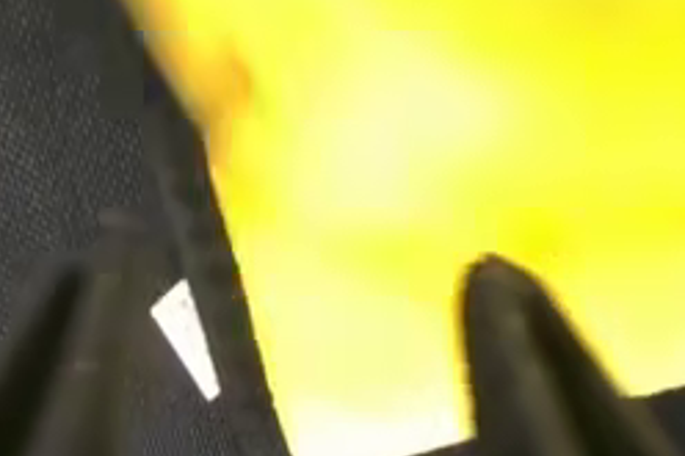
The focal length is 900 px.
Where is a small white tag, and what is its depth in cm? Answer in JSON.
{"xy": [172, 310], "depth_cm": 18.2}
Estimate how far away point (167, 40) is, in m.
0.155
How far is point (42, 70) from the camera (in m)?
0.167
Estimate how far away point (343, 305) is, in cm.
16.0
